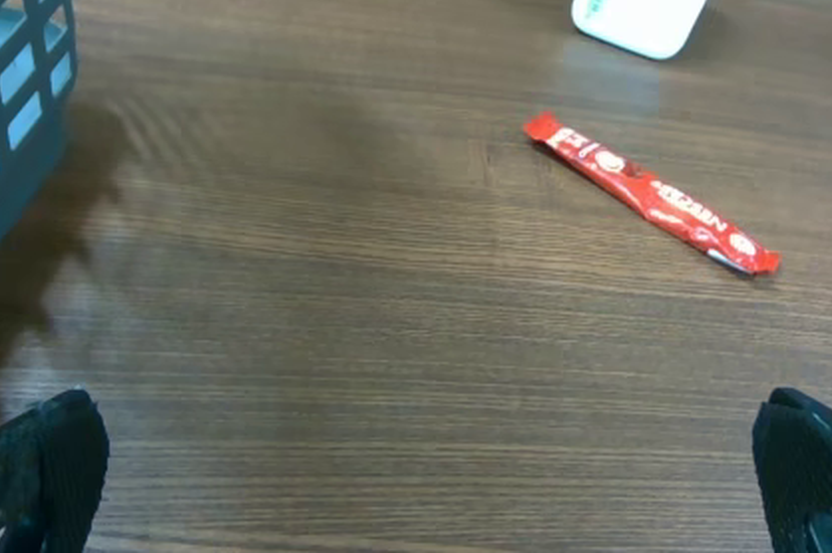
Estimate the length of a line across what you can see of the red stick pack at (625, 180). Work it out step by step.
True size ~ 15.4 cm
Edge pixels: (532, 122), (769, 271)
Apparent size = sqrt((769 - 532)**2 + (271 - 122)**2) = 280 px
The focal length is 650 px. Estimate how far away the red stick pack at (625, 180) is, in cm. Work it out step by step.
Distance from the camera = focal length * true size / apparent size = 650 * 15.4 / 280 = 35.8 cm
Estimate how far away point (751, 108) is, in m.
0.467
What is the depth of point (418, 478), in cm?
23.4
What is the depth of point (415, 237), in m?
0.319
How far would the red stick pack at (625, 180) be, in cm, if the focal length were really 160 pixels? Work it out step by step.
Distance from the camera = focal length * true size / apparent size = 160 * 15.4 / 280 = 8.8 cm
